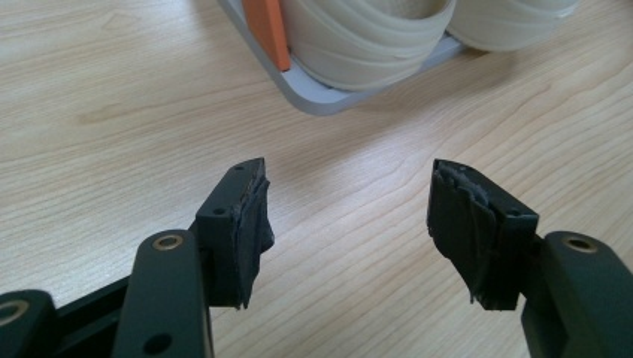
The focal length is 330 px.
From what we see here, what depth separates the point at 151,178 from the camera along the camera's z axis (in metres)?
0.158

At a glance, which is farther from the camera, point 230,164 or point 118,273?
point 230,164

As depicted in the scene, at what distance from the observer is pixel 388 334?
15.4 cm

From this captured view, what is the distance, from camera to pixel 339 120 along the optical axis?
7.74 inches

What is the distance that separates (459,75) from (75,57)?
0.795 feet

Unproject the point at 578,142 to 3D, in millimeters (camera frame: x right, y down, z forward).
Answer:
(192, -27, 235)

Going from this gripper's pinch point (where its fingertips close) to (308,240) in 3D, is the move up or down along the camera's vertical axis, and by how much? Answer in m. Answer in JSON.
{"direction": "down", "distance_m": 0.029}

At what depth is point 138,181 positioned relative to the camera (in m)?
0.156

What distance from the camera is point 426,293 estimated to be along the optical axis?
16.6cm

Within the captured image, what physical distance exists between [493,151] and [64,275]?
24.4 centimetres

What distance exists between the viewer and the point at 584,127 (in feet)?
0.796

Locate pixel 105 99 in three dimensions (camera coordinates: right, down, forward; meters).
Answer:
(-0.111, -0.042, 0.169)

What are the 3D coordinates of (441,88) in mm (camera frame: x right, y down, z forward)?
(87, -63, 225)

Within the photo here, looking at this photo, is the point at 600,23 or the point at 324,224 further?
the point at 600,23

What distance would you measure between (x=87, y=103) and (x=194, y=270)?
15.3 cm

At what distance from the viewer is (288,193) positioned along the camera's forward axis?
0.171 m

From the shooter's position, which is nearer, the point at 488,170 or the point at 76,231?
the point at 76,231

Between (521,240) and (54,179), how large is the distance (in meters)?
0.184

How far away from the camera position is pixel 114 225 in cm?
14.6

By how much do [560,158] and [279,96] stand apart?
198mm

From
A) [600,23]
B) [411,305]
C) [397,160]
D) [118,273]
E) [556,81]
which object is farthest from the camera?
[600,23]

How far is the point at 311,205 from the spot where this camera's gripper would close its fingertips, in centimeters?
6.2

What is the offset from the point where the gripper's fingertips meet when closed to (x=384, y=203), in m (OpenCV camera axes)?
(0.028, 0.012, 0.069)

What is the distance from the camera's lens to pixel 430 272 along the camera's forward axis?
6.74 inches

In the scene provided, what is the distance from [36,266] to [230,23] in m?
0.167

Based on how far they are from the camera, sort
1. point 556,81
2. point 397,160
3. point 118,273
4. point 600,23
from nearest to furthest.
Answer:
point 118,273
point 397,160
point 556,81
point 600,23

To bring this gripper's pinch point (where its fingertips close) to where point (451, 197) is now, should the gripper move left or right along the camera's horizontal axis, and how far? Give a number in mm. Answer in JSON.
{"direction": "right", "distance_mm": 28}
